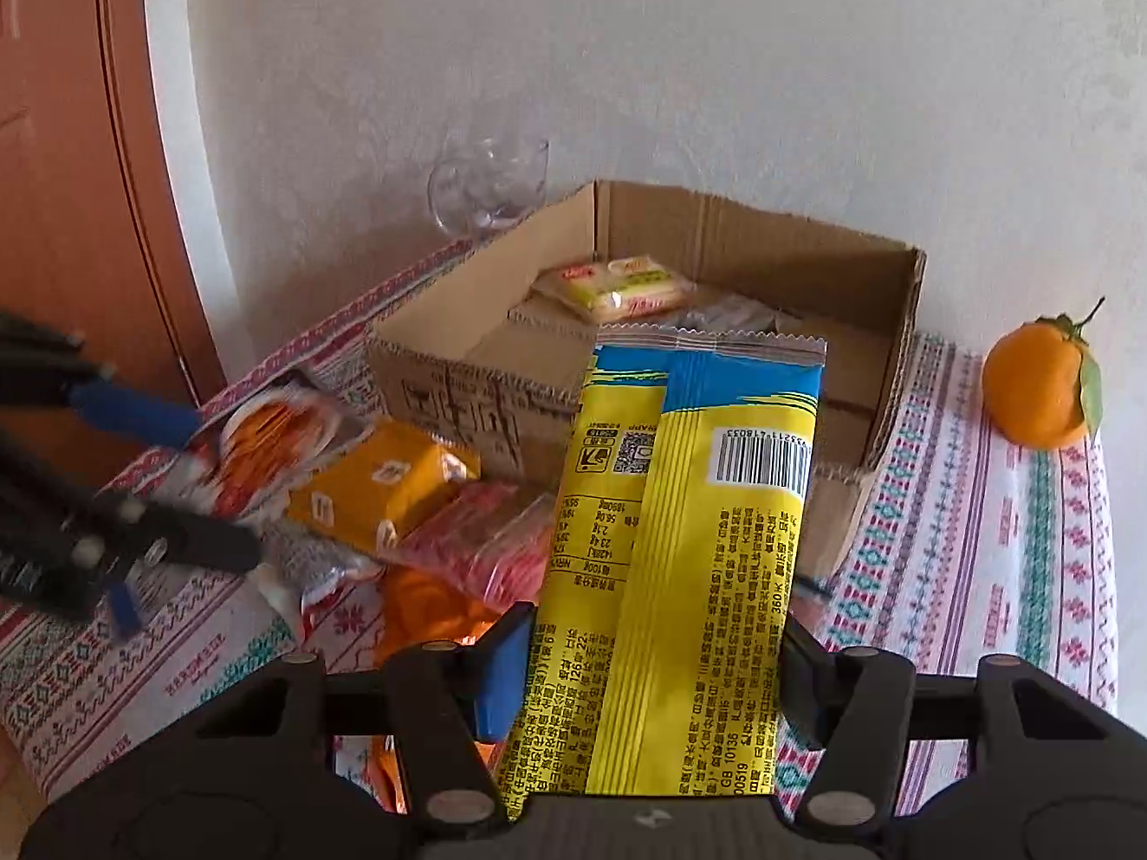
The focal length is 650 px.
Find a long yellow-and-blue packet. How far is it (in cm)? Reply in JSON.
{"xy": [690, 707], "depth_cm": 11.6}
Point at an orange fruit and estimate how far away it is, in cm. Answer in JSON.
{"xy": [1042, 378], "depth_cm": 34.4}
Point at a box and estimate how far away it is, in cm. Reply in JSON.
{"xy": [508, 343], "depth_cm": 40.2}
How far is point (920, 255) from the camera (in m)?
0.393
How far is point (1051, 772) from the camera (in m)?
0.056
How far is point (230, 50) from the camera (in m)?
0.573
